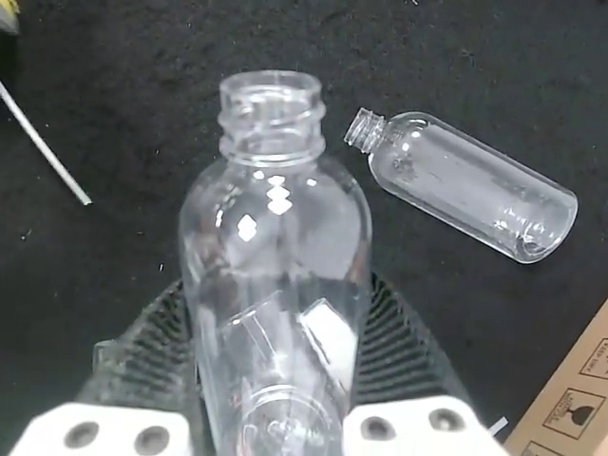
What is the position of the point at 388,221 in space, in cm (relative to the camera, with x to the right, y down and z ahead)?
(5.0, 0.0, 24.2)

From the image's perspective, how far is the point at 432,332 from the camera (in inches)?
9.12

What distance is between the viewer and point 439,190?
0.771 feet

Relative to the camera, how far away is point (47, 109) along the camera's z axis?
0.785ft

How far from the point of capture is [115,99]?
0.800ft

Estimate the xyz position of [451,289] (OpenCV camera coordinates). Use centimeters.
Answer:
(8.3, 3.7, 23.7)

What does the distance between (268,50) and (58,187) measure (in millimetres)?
141

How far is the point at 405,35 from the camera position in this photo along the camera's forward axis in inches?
10.50

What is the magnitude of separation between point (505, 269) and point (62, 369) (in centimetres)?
23.8

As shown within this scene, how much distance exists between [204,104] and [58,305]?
0.132 metres

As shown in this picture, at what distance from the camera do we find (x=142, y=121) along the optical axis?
0.796ft

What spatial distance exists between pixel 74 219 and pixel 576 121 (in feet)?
0.978

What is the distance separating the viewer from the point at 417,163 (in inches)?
9.13

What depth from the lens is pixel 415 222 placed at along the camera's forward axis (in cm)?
24.2
